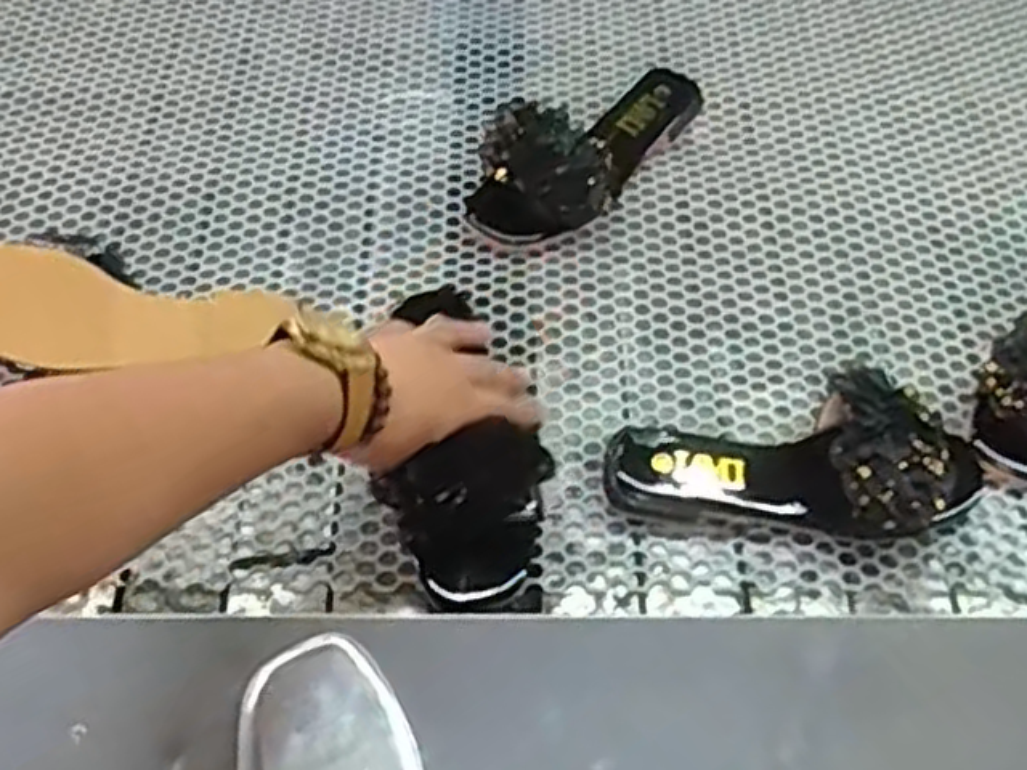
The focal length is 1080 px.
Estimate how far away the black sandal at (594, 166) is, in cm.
86.7
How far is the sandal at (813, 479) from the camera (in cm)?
70.6
